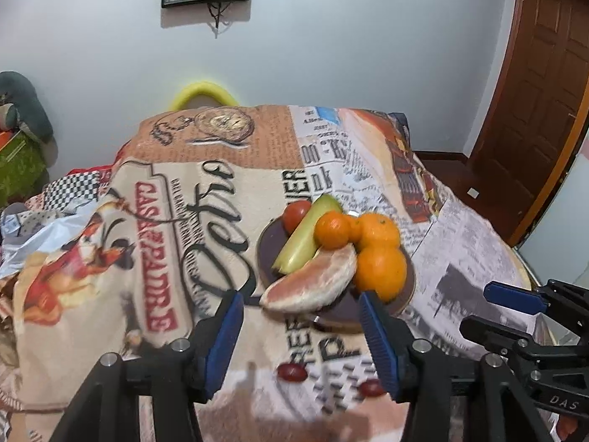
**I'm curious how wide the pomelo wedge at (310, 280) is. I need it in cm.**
4.4 centimeters or so.

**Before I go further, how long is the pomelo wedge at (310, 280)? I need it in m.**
That's around 0.095 meters.

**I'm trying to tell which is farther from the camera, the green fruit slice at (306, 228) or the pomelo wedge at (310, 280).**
Farther: the green fruit slice

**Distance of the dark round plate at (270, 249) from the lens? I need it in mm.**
Approximately 300 millimeters.

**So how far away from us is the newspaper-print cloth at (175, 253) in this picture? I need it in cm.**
29.7 centimeters from the camera.

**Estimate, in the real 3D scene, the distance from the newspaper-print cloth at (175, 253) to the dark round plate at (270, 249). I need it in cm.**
Approximately 12.2 centimeters.

